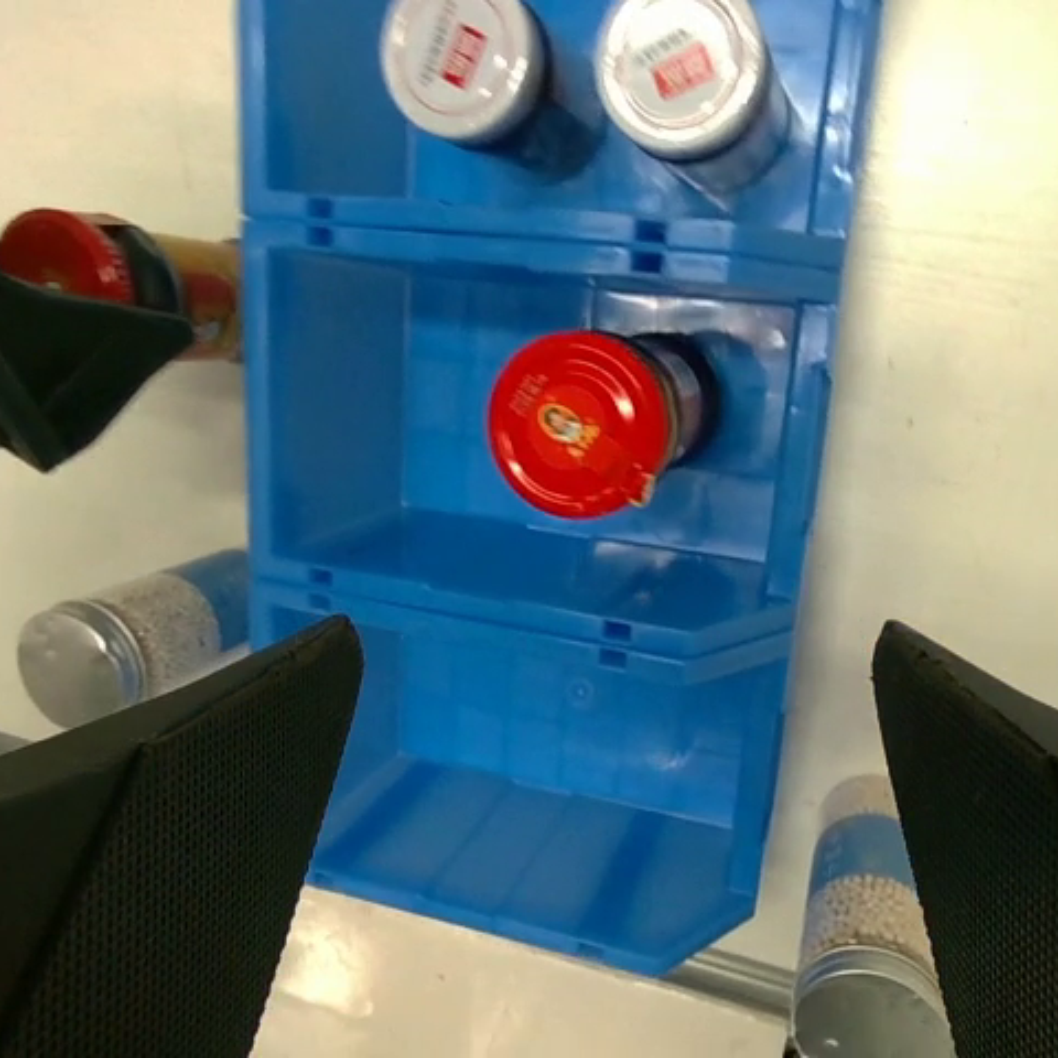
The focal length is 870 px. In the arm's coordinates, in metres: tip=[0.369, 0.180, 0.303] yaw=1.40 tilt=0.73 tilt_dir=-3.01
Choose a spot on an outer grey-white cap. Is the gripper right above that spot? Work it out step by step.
Outer grey-white cap: pixel (80, 660)
Spot straight below the gripper: (780, 479)
Error right in the picture ≈ -0.286 m
Error up in the picture ≈ -0.077 m
Picture right, in the arm's axes = (cos(yaw), sin(yaw)) = (cos(1.40), sin(1.40)) = (0.170, 0.985)
Picture up, in the arm's axes = (-sin(yaw), cos(yaw)) = (-0.985, 0.170)
Move = error right * picture right + error up * picture up = -0.286 * (0.170, 0.985) + (-0.077) * (-0.985, 0.170) = (0.027, -0.295) m
Goal = tip + move = (0.369, 0.180) + (0.027, -0.295) = (0.396, -0.115) m
Length of the move = sqrt(0.027^2 + (-0.295)^2) = 0.296 m
Lined up (within 0.02 m)? 0.296 >= 0.02, so no
